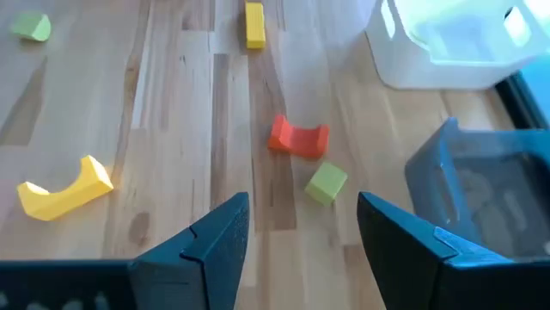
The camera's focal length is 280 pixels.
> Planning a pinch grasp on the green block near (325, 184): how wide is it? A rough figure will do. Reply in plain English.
The real width of the green block near (325, 184) is roughly 3 cm.
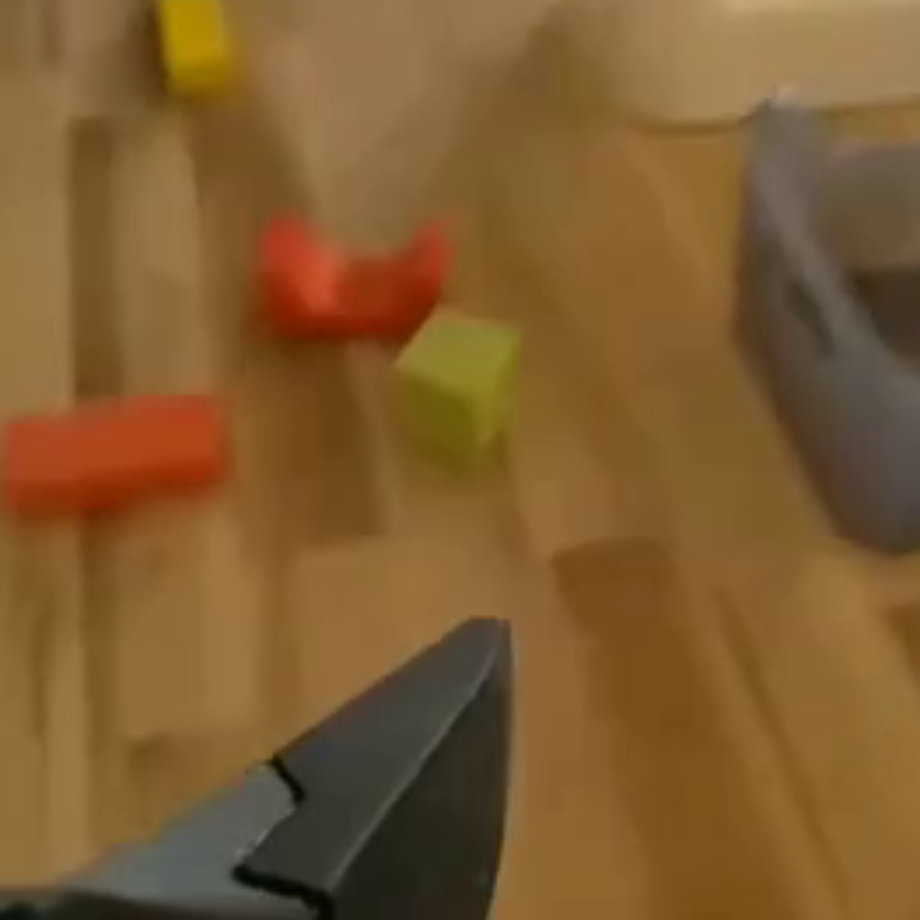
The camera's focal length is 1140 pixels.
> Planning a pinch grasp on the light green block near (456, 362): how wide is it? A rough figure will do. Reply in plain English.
The real width of the light green block near (456, 362) is roughly 4 cm.
